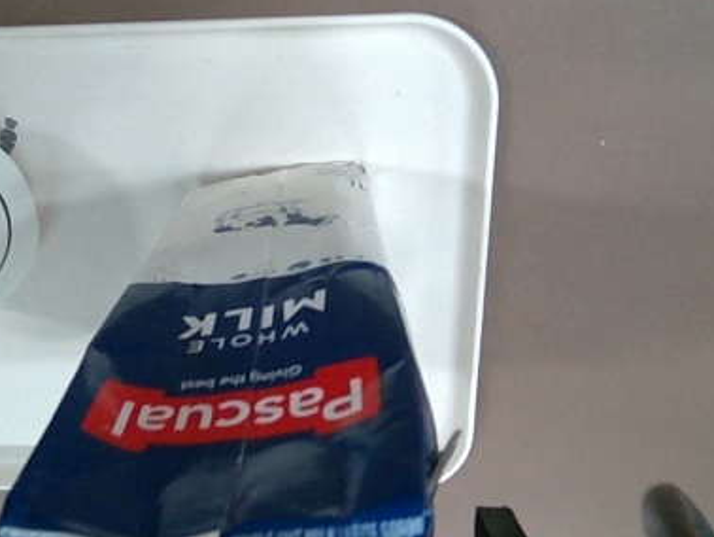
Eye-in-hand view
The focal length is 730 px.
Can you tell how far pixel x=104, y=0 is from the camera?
10.4 inches.

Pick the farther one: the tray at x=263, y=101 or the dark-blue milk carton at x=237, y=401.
The tray.

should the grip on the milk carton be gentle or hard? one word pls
Gentle

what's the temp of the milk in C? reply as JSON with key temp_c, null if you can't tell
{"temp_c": null}

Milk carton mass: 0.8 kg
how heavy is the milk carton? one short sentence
The milk carton's mass is 0.8 kg.

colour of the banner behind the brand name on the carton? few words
Bright red

